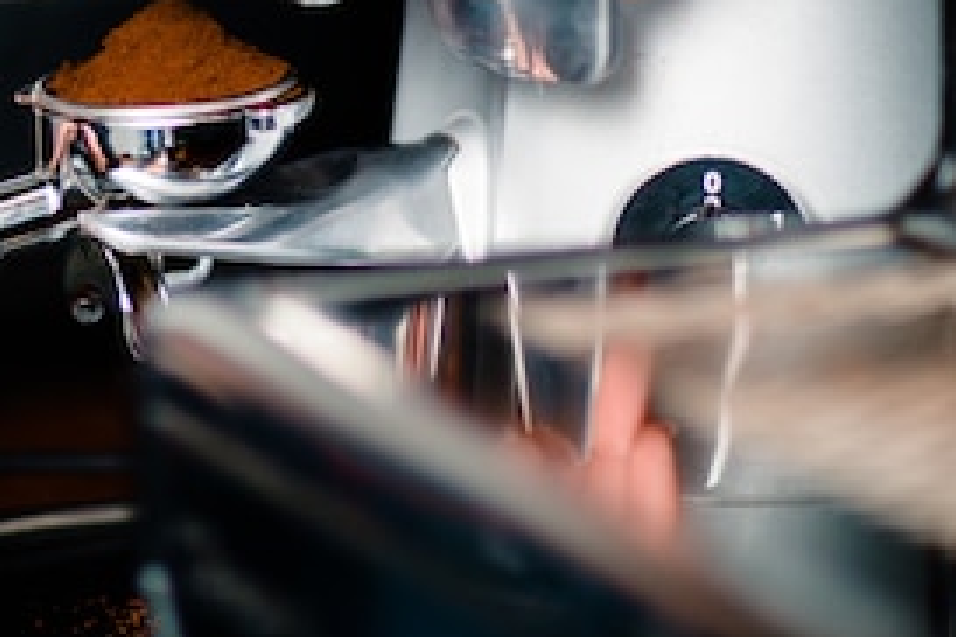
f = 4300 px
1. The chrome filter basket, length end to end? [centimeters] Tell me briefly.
The real-world length of the chrome filter basket comes to approximately 6.5 cm.
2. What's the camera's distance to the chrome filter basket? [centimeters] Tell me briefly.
The chrome filter basket sits 105.5 cm from the camera.
